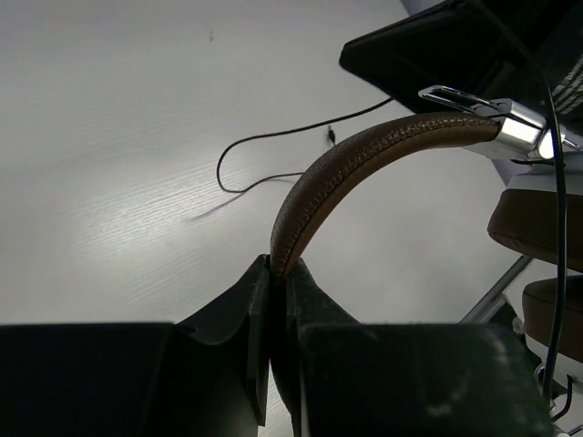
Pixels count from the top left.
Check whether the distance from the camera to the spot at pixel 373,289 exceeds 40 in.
No.
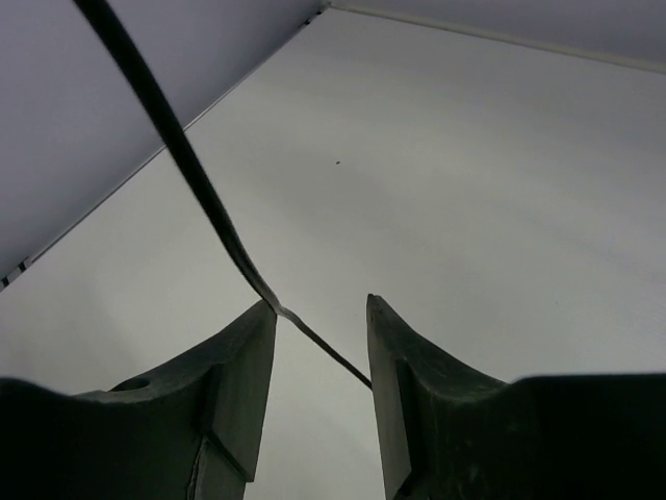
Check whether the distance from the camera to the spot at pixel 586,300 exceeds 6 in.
Yes.
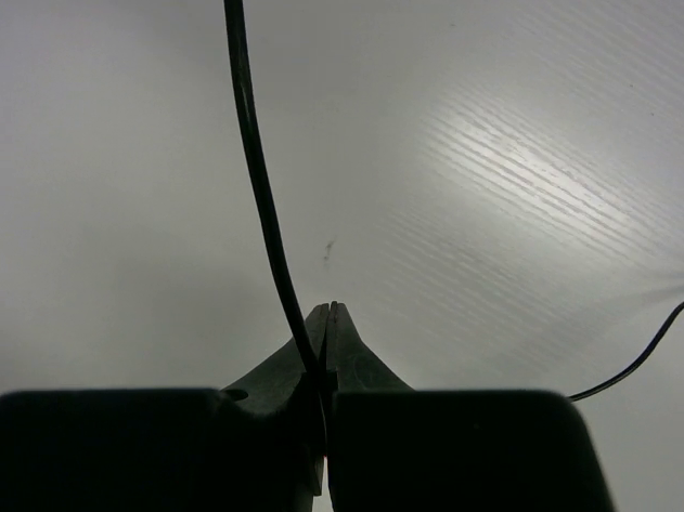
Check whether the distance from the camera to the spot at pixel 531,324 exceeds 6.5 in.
Yes.
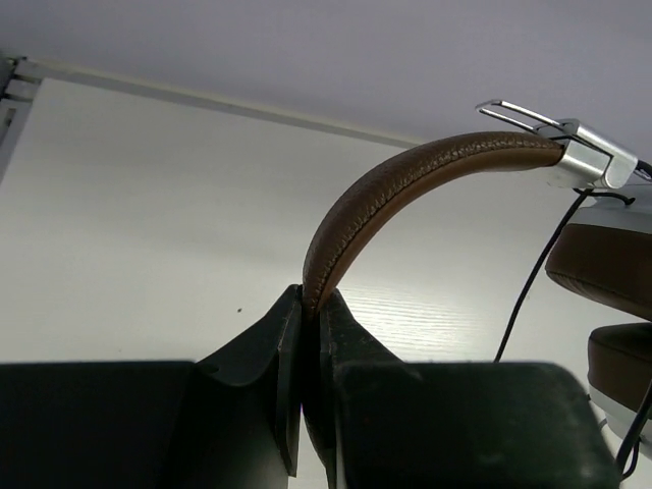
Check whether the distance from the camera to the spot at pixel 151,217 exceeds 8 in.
Yes.
